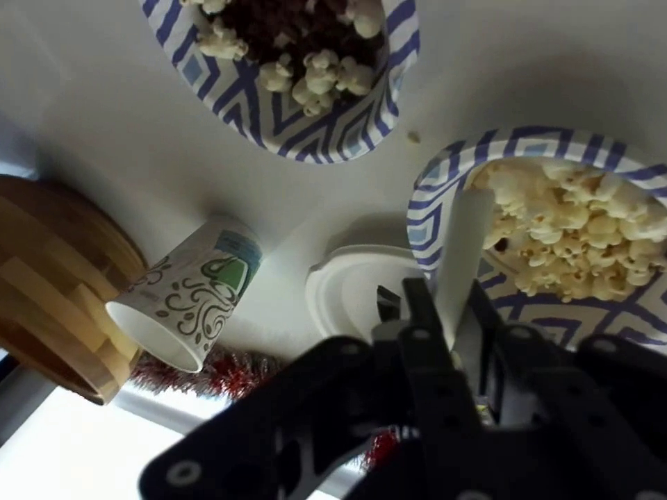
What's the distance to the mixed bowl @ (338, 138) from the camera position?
around 27.5 cm
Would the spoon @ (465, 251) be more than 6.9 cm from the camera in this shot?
yep
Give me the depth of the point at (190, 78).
around 28.9 cm
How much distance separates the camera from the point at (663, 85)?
around 20.6 cm
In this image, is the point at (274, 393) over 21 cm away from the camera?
nope
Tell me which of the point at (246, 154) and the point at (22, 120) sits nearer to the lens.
the point at (246, 154)
